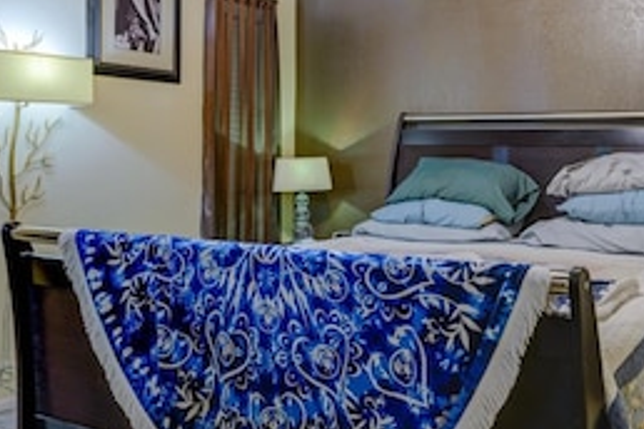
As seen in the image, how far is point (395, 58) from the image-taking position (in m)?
4.68

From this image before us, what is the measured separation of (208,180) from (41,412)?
2.07m

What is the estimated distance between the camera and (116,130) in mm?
4213

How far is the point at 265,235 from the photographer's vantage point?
4.98m

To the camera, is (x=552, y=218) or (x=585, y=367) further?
(x=552, y=218)

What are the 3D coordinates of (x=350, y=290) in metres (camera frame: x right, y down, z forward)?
(0.08, 0.18, 1.75)

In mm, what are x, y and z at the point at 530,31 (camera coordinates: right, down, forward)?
(1227, -1080, 4060)

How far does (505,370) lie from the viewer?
5.06 feet

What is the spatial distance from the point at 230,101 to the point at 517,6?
1.87 m

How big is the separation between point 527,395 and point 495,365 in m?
0.12

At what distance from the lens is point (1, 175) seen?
12.4ft

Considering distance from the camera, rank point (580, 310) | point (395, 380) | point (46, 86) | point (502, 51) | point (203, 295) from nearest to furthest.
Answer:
point (580, 310) → point (395, 380) → point (203, 295) → point (46, 86) → point (502, 51)

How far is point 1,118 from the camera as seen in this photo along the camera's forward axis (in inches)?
148

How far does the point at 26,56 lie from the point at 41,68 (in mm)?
76

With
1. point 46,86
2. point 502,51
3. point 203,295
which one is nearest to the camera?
point 203,295

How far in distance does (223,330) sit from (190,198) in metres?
2.66

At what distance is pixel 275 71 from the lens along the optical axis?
4.95 m

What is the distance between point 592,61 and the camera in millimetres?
3821

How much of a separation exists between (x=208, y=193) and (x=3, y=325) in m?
1.28

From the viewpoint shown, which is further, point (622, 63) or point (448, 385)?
point (622, 63)

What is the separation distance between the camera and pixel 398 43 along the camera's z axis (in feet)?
15.3

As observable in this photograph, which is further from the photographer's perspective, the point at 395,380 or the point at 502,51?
the point at 502,51

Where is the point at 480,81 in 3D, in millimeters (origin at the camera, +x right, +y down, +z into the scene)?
(975, -817, 4290)
